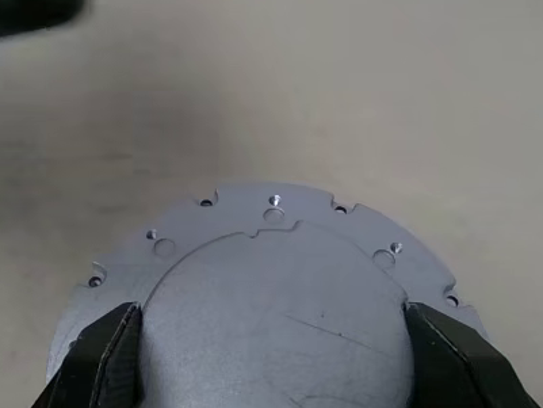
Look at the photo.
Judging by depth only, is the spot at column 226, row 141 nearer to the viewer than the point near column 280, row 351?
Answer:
No.
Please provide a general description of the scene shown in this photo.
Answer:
A grey, rounded metal part with small holes and notches along its rim is positioned between two black gripper fingers at the bottom of the view. Behind it is a plain, blurred beige surface, and a dark, out-of-focus shape appears in the top left corner.
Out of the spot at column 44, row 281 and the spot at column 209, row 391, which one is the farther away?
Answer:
The spot at column 44, row 281 is the farther one.
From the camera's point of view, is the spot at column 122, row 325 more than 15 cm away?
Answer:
No.
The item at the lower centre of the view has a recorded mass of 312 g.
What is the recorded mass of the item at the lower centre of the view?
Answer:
The recorded mass of the item is 312 g.
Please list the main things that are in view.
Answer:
Grey metal part, two black gripper fingers, beige surface, dark blurred shape
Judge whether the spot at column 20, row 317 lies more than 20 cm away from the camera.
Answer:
No.
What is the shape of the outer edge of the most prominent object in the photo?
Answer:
Its visible outer edge is a rounded arc, interrupted by small notches.
